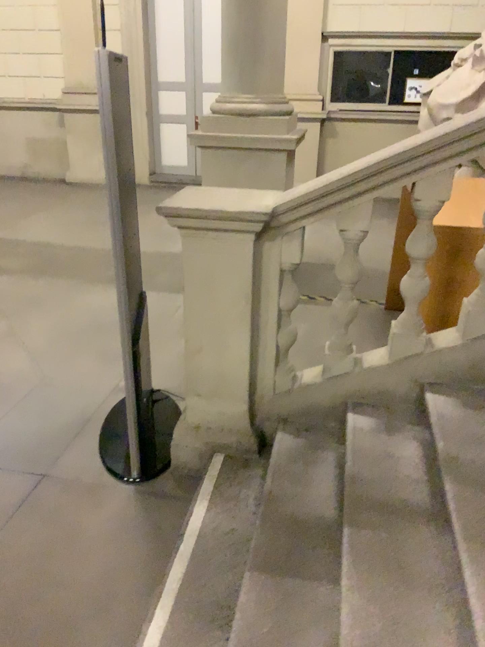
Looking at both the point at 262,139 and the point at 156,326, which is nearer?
the point at 156,326

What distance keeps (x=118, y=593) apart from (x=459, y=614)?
119 cm

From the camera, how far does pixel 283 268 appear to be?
2.23 m

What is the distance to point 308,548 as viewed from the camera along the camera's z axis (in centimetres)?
179

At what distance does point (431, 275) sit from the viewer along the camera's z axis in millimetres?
2787

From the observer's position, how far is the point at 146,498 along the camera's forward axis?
241cm

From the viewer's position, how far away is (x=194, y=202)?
2.10 metres

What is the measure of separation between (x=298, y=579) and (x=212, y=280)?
45.0 inches

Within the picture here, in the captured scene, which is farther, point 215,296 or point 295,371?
point 295,371

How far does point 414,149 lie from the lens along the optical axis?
1968 mm

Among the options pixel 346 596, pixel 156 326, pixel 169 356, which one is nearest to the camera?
pixel 346 596

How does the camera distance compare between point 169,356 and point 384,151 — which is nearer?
point 384,151

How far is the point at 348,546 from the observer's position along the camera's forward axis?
65.0 inches

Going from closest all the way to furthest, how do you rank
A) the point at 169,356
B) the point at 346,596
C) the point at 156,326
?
the point at 346,596, the point at 169,356, the point at 156,326

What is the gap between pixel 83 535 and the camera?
2201 millimetres

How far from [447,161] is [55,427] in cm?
228

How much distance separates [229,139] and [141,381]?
102 inches

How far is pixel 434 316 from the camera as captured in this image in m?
2.86

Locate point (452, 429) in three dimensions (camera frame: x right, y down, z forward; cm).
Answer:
(75, 40, 192)

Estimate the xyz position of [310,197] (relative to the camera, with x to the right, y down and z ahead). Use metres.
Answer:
(0.27, -0.46, 2.10)

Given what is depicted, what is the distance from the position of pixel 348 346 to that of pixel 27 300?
8.72 ft

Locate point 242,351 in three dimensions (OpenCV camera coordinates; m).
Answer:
(0.00, 0.15, 2.34)

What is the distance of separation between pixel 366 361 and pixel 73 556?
4.71 ft
